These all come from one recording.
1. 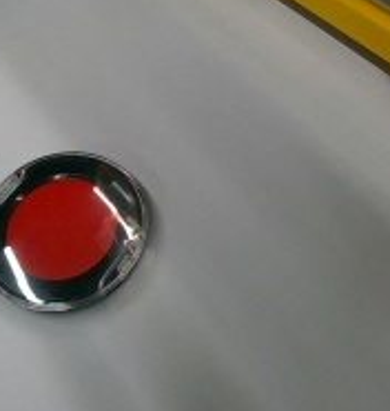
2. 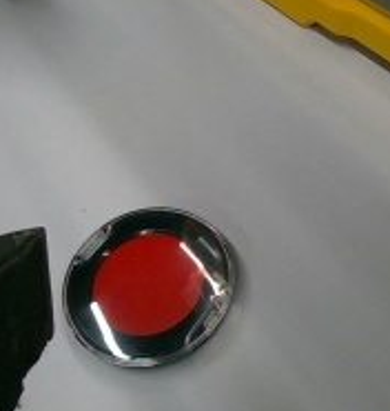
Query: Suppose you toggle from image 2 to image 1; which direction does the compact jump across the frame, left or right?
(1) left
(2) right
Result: (1)
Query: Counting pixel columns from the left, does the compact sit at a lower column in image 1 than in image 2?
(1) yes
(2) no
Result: (1)
